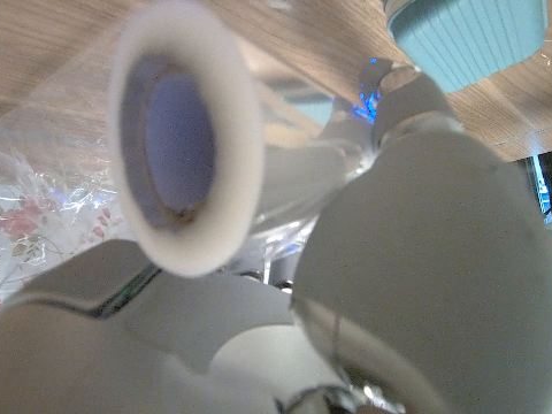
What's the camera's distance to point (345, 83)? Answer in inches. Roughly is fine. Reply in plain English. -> Roughly 12 in.
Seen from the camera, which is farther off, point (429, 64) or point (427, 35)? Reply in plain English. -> It would be point (429, 64).
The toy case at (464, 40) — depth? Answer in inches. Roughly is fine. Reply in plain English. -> 7 in from the camera.
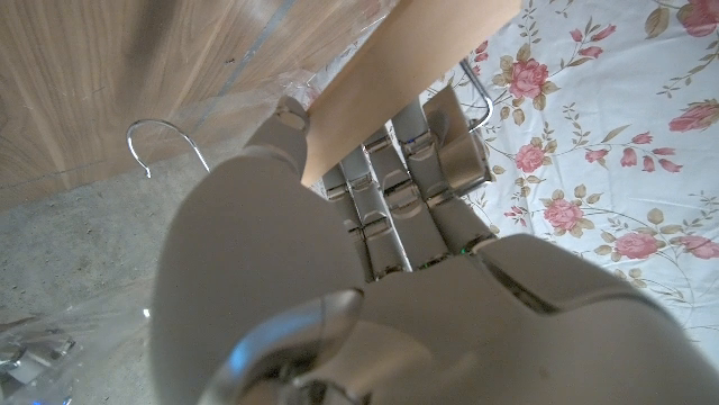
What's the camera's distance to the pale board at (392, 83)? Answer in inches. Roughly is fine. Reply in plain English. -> Roughly 4 in.
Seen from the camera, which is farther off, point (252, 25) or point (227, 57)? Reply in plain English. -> It would be point (227, 57).
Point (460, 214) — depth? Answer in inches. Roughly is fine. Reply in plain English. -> 4 in from the camera.
